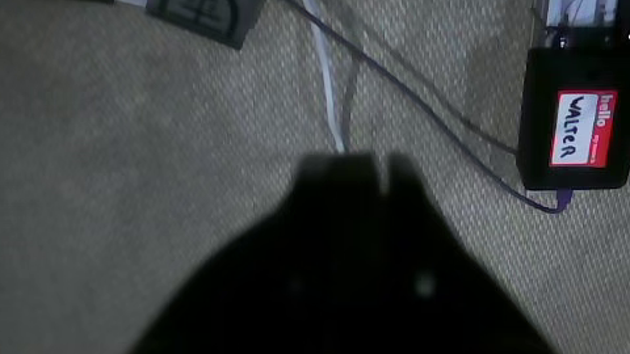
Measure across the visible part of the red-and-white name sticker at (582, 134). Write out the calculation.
Actual size ≈ 6.9 cm
Endpoints: (578, 166), (588, 90)
Size in the image = sqrt((588 - 578)^2 + (166 - 90)^2) = 77 px
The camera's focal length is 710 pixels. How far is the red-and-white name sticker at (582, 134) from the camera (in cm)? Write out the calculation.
Depth = focal length * actual size / size in the image = 710 * 6.9 / 77 = 63.6 cm
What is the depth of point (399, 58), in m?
0.662
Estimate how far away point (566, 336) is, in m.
0.816
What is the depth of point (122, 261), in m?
0.775
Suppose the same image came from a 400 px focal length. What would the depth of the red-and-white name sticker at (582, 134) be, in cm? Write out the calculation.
Depth = focal length * actual size / size in the image = 400 * 6.9 / 77 = 35.8 cm
